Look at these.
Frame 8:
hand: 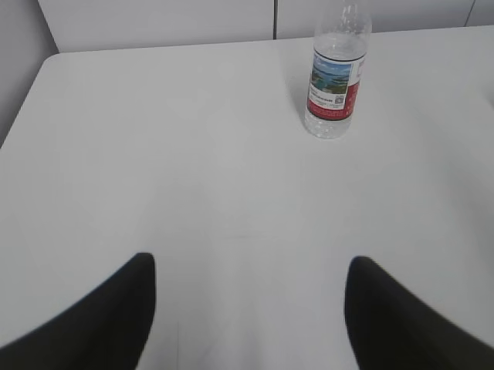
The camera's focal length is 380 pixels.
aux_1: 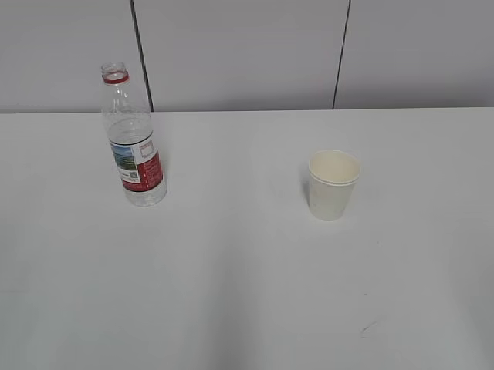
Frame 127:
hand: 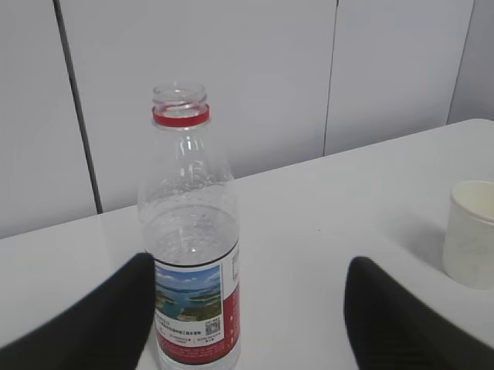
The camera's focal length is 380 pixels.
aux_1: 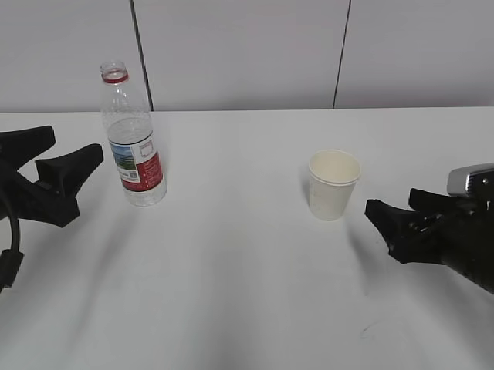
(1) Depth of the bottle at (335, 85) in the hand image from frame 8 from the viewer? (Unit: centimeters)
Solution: 44.9
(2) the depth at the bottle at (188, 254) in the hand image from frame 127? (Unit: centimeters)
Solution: 22.2
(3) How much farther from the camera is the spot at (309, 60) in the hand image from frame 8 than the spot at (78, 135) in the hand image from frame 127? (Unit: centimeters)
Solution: 20.9
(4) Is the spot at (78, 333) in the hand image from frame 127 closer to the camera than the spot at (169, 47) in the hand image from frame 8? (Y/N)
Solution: Y
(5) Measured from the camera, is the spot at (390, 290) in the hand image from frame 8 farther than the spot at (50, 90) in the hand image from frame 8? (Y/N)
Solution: N
